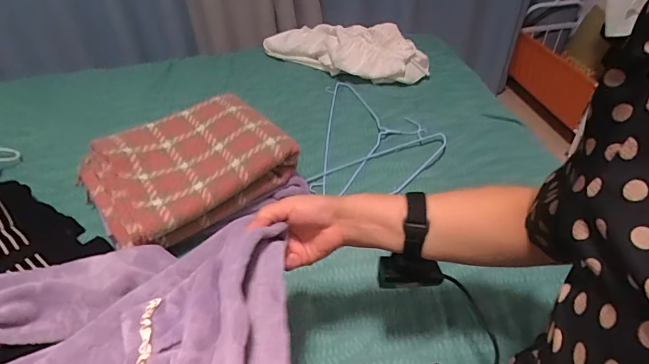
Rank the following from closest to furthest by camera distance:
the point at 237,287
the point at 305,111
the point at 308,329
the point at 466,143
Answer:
the point at 237,287
the point at 308,329
the point at 466,143
the point at 305,111

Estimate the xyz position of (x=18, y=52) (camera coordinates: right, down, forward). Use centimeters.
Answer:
(-123.3, -52.4, 162.6)

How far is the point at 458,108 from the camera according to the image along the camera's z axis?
38.24 inches

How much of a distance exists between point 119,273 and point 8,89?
2.792 feet

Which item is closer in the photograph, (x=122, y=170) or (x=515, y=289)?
(x=515, y=289)

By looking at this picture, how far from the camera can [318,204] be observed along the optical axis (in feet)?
1.409

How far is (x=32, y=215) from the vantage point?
70.7cm

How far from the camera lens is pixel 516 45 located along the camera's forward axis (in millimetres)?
2027

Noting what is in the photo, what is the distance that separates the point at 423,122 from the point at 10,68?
1721 millimetres

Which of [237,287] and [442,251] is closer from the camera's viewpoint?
[237,287]

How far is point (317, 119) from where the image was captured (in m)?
0.941

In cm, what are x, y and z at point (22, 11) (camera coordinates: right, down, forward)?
(-113.1, -63.8, 150.8)

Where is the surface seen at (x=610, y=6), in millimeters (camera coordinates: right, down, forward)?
(919, -565, 1294)

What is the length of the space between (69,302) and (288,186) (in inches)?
14.46

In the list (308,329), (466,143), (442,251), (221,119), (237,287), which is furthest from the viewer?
(466,143)

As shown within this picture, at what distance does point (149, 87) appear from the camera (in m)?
1.129

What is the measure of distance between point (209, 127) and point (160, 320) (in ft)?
1.351

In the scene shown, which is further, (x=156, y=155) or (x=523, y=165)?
(x=523, y=165)

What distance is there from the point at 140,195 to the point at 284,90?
551mm

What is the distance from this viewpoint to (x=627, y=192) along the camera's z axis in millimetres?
198

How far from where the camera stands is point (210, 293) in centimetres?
37.5

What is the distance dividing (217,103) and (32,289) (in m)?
0.434

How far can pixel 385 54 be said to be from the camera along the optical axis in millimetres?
1040
